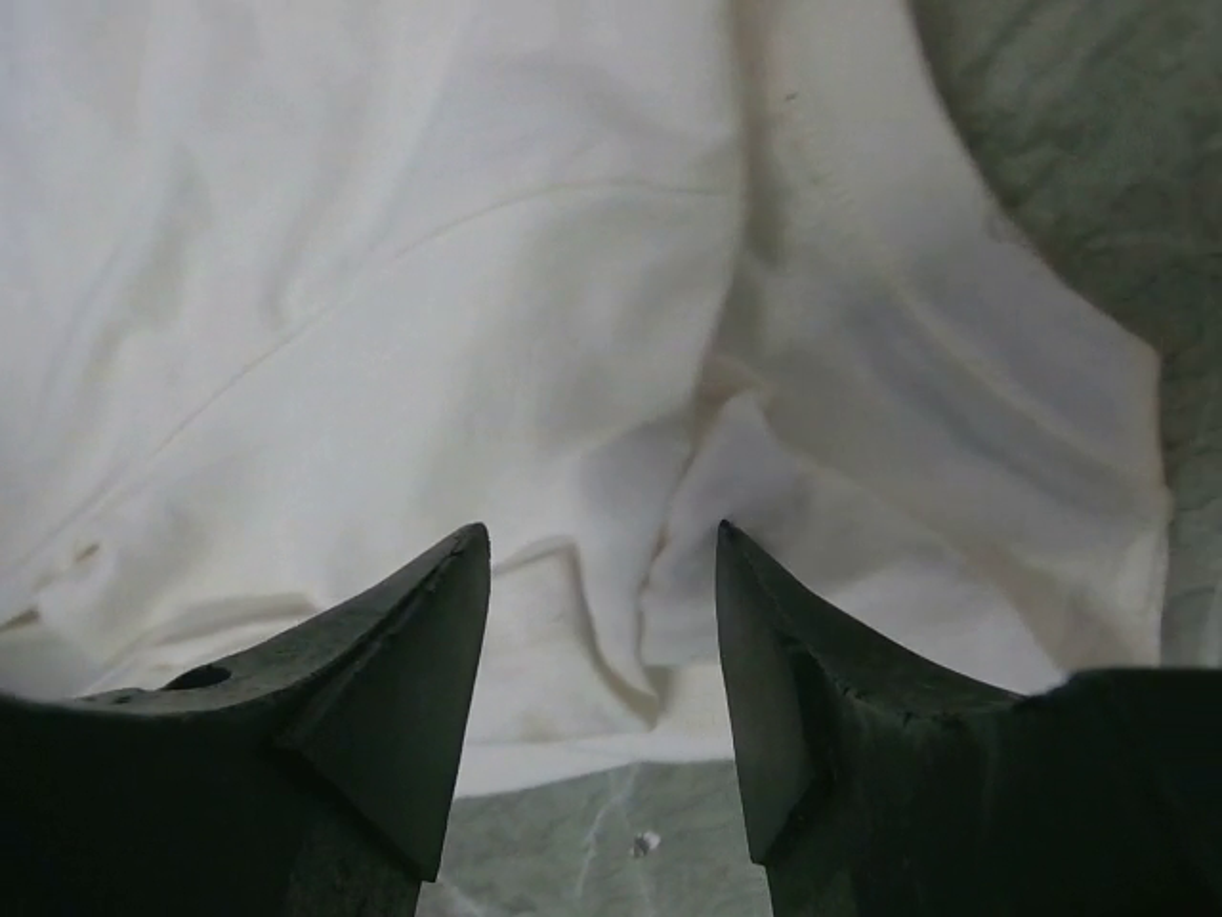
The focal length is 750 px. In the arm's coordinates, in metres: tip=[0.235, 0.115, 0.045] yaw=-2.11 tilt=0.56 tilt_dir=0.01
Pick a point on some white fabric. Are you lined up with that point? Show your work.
White fabric: at (596, 277)
Spot straight below the gripper: (636, 497)
Gap right in the picture ≈ -0.009 m
Gap up in the picture ≈ 0.048 m
Picture right, in the arm's axes = (cos(yaw), sin(yaw)) = (cos(-2.11), sin(-2.11)) = (-0.513, -0.858)
Picture up, in the arm's axes = (-sin(yaw), cos(yaw)) = (0.858, -0.513)
Move = gap right × picture right + gap up × picture up = -0.009 × (-0.513, -0.858) + 0.048 × (0.858, -0.513) = (0.046, -0.017) m
Goal = tip + move = (0.235, 0.115) + (0.046, -0.017) = (0.281, 0.098) m
Distance to move = √(0.046² + (-0.017)²) = 0.049 m
Lined up (within 0.02 m)? 0.049 ≥ 0.02, so no
